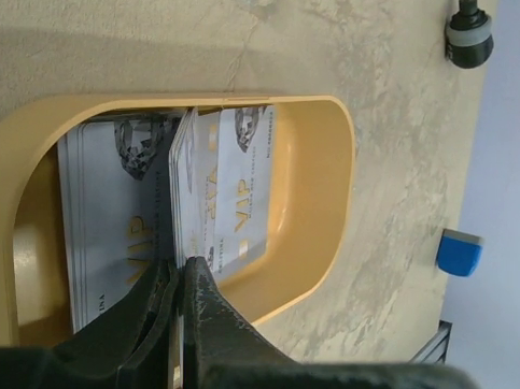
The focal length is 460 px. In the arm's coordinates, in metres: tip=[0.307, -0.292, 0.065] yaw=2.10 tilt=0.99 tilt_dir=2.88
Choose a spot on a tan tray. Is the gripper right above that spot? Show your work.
Tan tray: pixel (10, 206)
Spot straight below the gripper: (121, 245)
Error right in the picture ~ -0.050 m
Error up in the picture ~ 0.027 m
Picture right, in the arm's axes = (cos(yaw), sin(yaw)) = (cos(2.10), sin(2.10)) = (-0.505, 0.863)
Picture up, in the arm's axes = (-sin(yaw), cos(yaw)) = (-0.863, -0.505)
Move = error right * picture right + error up * picture up = -0.050 * (-0.505, 0.863) + 0.027 * (-0.863, -0.505) = (0.002, -0.057) m
Target = tip + move = (0.307, -0.292) + (0.002, -0.057) = (0.309, -0.349) m
Distance to move = sqrt(0.002**2 + (-0.057)**2) = 0.057 m
Lined up (within 0.02 m)? 0.057 >= 0.02, so no
